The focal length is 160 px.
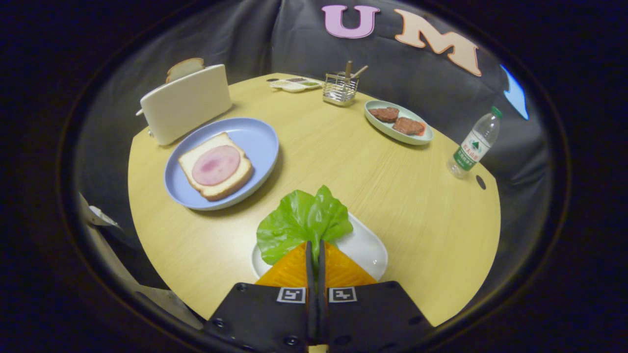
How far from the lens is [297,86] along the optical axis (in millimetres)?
452

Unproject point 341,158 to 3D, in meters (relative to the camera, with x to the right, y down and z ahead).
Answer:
(0.043, -0.051, 0.284)

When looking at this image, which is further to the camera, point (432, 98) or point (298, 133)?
point (432, 98)

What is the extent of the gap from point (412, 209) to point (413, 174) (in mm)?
87

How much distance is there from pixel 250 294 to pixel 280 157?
0.245m

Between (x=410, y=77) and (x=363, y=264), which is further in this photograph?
(x=410, y=77)

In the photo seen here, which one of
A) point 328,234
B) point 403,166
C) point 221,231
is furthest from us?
point 403,166

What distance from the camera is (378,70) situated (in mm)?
456

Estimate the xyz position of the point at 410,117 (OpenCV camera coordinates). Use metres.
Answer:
(0.283, -0.230, 0.395)

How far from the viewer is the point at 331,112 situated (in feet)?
1.246

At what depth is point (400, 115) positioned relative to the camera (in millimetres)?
402

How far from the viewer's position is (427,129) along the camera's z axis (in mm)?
349

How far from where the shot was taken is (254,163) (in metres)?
0.235

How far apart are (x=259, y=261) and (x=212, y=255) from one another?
0.224 ft

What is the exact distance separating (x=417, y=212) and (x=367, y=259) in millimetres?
131

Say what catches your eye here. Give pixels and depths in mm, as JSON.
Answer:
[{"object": "white tray", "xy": [365, 247], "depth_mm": 175}, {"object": "leafy greens", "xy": [302, 223], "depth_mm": 153}]

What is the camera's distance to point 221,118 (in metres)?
0.326

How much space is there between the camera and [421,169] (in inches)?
11.19
